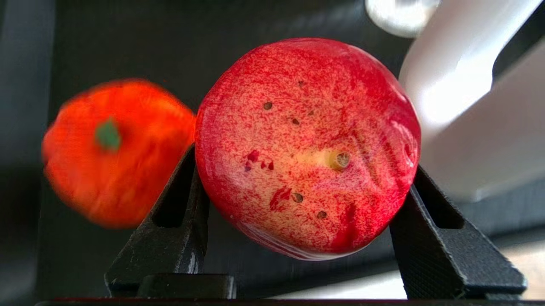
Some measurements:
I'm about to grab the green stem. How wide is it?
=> 1.2 cm.
